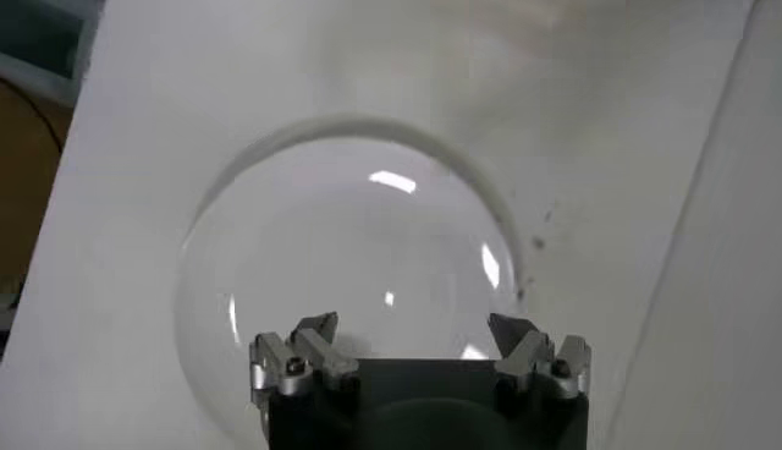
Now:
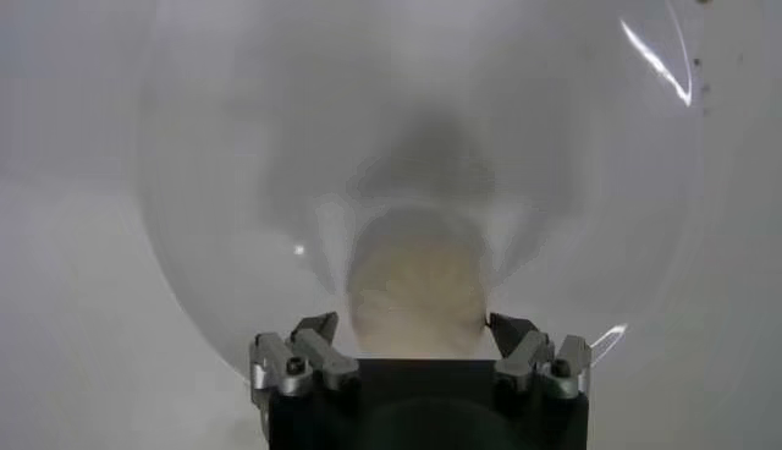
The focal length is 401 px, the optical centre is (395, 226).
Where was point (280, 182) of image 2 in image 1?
[261, 298]
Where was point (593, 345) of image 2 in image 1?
hidden
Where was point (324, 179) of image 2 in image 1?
[289, 302]
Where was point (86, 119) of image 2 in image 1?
[151, 234]
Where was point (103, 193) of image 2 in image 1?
[147, 280]
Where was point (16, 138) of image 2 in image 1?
[105, 237]
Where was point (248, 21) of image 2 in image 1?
[267, 205]
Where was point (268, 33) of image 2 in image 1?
[277, 213]
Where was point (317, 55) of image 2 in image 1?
[303, 230]
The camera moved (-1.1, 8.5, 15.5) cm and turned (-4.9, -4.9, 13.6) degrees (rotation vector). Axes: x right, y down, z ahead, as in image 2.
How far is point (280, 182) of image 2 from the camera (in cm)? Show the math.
Same point in image 1: (261, 298)
Lens distortion: small
Corrected for the turn = (261, 298) rotated by (4.9, 4.9, -13.6) degrees = (315, 286)
Parallax in y = 286 - 182 = 104 px
Pixels from centre = 286 - 226 = 60 px
Depth = (focal length × move down - pixels from centre × move ahead) / parallax = (401 × 8.5 - 60 × 15.5) / 104 = (3408.5 - 930) / 104 = 2478.5 / 104 = 23.8 cm
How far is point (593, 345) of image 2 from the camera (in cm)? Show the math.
Same point in image 1: hidden, so can't triangulate
Depth by eye ≈ 27.0 cm
